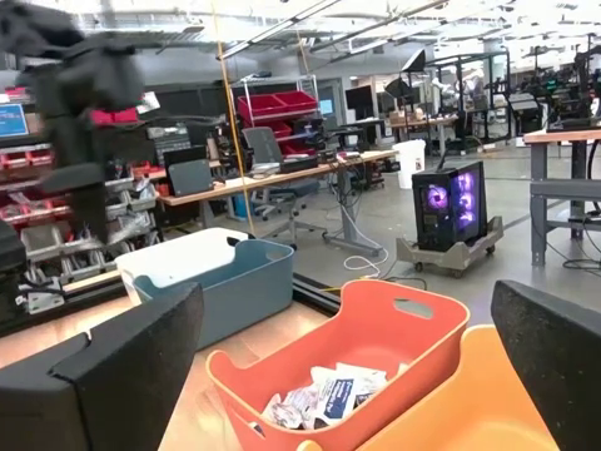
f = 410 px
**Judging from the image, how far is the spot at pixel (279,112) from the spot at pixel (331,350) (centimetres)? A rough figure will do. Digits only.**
380

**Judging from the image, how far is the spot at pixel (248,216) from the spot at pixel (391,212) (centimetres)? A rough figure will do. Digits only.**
135

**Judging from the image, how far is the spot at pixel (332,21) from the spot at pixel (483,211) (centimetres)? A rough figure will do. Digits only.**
342

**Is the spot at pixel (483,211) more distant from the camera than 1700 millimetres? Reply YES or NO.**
YES.

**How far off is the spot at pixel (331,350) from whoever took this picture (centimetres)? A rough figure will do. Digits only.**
43

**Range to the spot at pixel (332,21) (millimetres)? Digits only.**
4840

